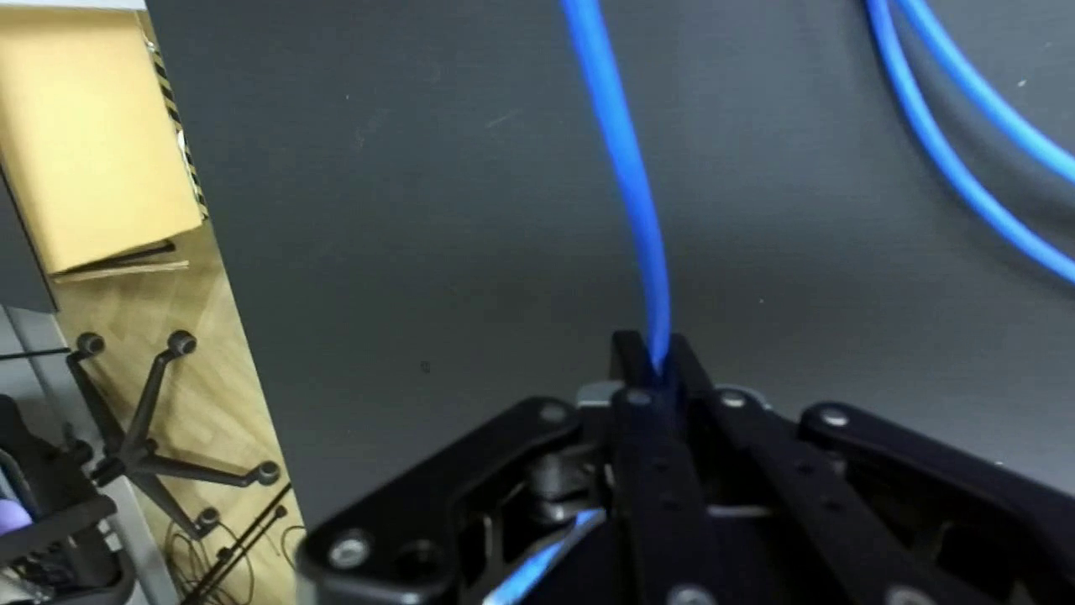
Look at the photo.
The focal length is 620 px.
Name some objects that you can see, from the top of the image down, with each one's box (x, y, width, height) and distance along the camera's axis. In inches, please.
1. black office chair: [66, 330, 215, 209], 63.1 in
2. black office chair: [0, 395, 135, 210], 50.5 in

